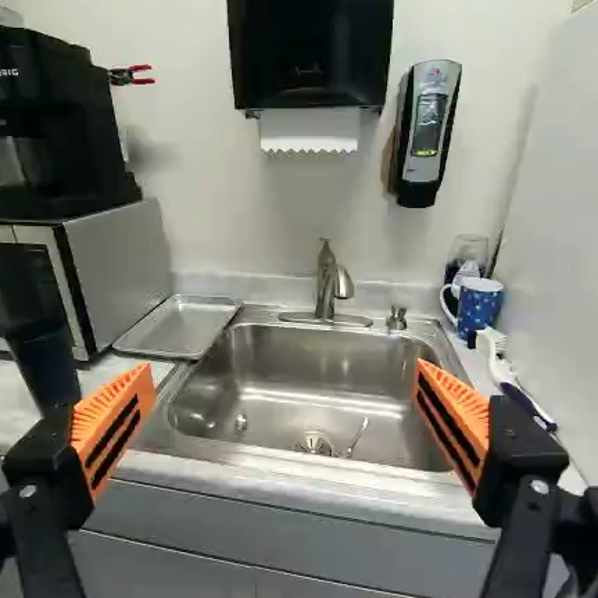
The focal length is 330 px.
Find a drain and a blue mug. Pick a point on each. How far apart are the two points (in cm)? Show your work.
Drain: pixel (312, 443), depth ≈ 79.9 cm
Blue mug: pixel (479, 297), depth ≈ 76.2 cm
Difference in the image plane ≈ 51.8 cm
Depth difference = 79.9 - 76.2 = 3.7 cm
Total distance = √(difference in the image plane² + depth difference²) = √(51.8² + 3.7²) = 51.9 cm
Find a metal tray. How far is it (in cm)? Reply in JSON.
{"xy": [182, 328], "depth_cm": 91.0}
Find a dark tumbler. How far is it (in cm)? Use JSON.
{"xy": [38, 343], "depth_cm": 53.3}
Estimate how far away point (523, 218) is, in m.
0.711
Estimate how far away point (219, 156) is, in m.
0.916
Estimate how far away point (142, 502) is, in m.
0.537
